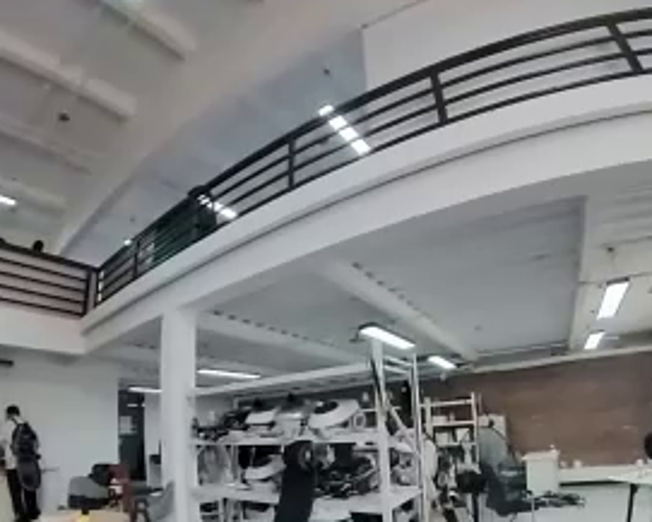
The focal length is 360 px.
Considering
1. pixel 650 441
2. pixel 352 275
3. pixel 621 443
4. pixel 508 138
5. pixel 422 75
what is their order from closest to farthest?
1. pixel 650 441
2. pixel 508 138
3. pixel 422 75
4. pixel 352 275
5. pixel 621 443

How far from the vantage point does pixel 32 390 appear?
4544mm

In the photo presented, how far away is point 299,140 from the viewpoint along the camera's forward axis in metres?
3.465

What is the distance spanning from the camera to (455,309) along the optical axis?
14.586ft

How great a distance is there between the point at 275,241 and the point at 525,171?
67.40 inches

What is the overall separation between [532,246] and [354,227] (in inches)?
67.62

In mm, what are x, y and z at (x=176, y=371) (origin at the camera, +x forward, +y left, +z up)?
(3101, 1373, -934)

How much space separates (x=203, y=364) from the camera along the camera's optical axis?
18.786 ft

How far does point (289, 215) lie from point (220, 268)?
831mm

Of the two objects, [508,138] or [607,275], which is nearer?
[508,138]

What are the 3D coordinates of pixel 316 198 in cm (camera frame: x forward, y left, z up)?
(252.4, 6.5, 41.9)

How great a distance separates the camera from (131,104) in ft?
18.977

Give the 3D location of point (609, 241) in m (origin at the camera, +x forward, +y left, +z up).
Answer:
(2.728, -2.436, 0.326)

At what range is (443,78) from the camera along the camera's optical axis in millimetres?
2685

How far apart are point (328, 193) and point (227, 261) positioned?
41.95 inches

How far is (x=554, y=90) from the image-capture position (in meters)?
2.106

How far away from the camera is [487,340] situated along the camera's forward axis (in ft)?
19.065

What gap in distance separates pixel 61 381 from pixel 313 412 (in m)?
4.990

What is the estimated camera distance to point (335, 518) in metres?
2.722

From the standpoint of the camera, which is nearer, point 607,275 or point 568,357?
point 607,275

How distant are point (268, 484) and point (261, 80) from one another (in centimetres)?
436.2

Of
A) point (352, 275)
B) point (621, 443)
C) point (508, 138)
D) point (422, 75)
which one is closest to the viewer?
point (508, 138)
